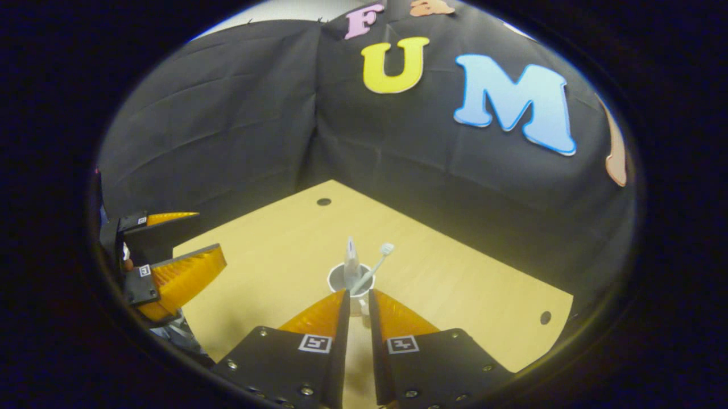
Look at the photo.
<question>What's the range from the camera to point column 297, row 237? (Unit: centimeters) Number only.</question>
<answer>47.9</answer>
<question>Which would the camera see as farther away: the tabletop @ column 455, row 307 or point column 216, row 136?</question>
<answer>point column 216, row 136</answer>
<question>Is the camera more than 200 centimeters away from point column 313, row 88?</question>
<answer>No</answer>
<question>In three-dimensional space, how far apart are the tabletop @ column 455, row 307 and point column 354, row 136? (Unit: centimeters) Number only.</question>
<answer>77.1</answer>
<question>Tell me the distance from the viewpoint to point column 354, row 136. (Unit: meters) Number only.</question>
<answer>0.723</answer>
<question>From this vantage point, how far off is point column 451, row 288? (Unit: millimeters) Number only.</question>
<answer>346</answer>
